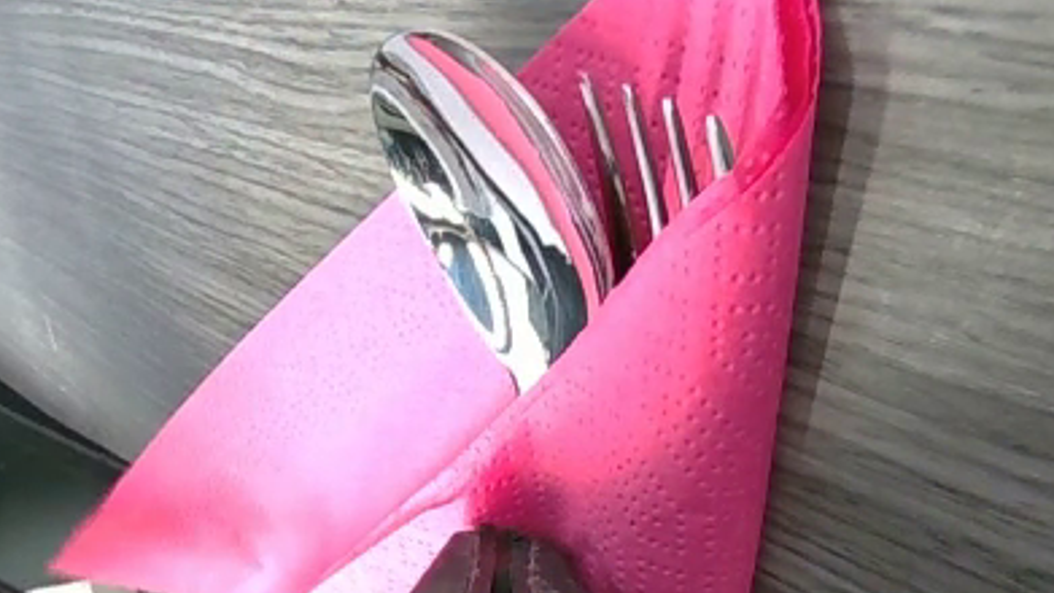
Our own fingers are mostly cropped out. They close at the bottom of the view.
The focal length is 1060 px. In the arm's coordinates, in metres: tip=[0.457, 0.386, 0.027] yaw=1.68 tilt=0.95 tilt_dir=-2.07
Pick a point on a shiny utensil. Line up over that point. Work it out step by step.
Shiny utensil: at (483, 171)
Going straight down, the gripper lands at: (549, 545)
Error right in the image ≈ 0.012 m, ignoring height (the point only appears left of the landing spot because of the viewpoint)
Error up in the image ≈ 0.057 m
Image right, in the arm's axes = (cos(yaw), sin(yaw)) = (cos(1.68), sin(1.68)) = (-0.109, 0.994)
Image up, in the arm's axes = (-sin(yaw), cos(yaw)) = (-0.994, -0.109)
Move = error right × image right + error up × image up = 0.012 × (-0.109, 0.994) + 0.057 × (-0.994, -0.109) = (-0.058, 0.006) m
New position = tip + move = (0.457, 0.386) + (-0.058, 0.006) = (0.399, 0.392) m
Length of the move = √((-0.058)² + 0.006²) = 0.058 m
Lined up to begin with (within 0.02 m)? 0.058 ≥ 0.02, so no
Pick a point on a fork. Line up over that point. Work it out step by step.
Fork: at (718, 136)
Going straight down, the gripper lands at: (549, 545)
Error right in the image ≈ 0.032 m
Error up in the image ≈ 0.061 m
Image right, in the arm's axes = (cos(yaw), sin(yaw)) = (cos(1.68), sin(1.68)) = (-0.109, 0.994)
Image up, in the arm's axes = (-sin(yaw), cos(yaw)) = (-0.994, -0.109)
Move = error right × image right + error up × image up = 0.032 × (-0.109, 0.994) + 0.061 × (-0.994, -0.109) = (-0.064, 0.025) m
New position = tip + move = (0.457, 0.386) + (-0.064, 0.025) = (0.393, 0.411) m
Length of the move = √((-0.064)² + 0.025²) = 0.069 m
Lined up to begin with (within 0.02 m)? 0.069 ≥ 0.02, so no
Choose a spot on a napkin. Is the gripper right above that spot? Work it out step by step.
Napkin: at (359, 432)
Going straight down, the gripper lands at: (549, 545)
Error right in the image ≈ -0.036 m
Error up in the image ≈ 0.009 m
Image right, in the arm's axes = (cos(yaw), sin(yaw)) = (cos(1.68), sin(1.68)) = (-0.109, 0.994)
Image up, in the arm's axes = (-sin(yaw), cos(yaw)) = (-0.994, -0.109)
Move = error right × image right + error up × image up = -0.036 × (-0.109, 0.994) + 0.009 × (-0.994, -0.109) = (-0.005, -0.037) m
New position = tip + move = (0.457, 0.386) + (-0.005, -0.037) = (0.452, 0.349) m
Length of the move = √((-0.005)² + (-0.037)²) = 0.037 m
Lined up (within 0.02 m)? 0.037 ≥ 0.02, so no
